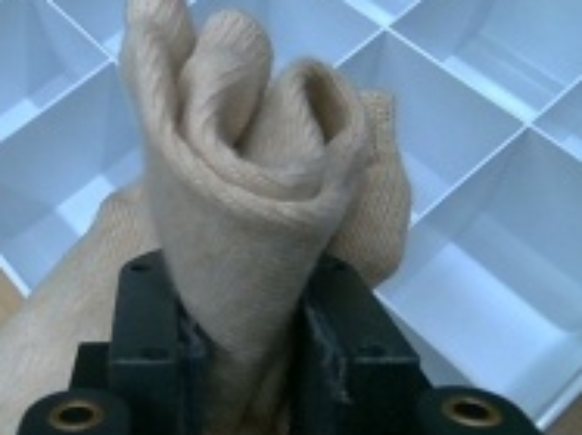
- distance camera the rolled beige sock located at (256, 206)
(Unit: meters) Number only.
= 0.074
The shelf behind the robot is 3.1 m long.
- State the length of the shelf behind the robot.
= 3.1 m
- I wonder if the spot at pixel (443, 243) is further away from the camera than the spot at pixel (350, 153).
= yes
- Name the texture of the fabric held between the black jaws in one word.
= Knitted
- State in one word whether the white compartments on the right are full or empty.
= Empty
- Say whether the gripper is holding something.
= Yes, the gripper is holding something.
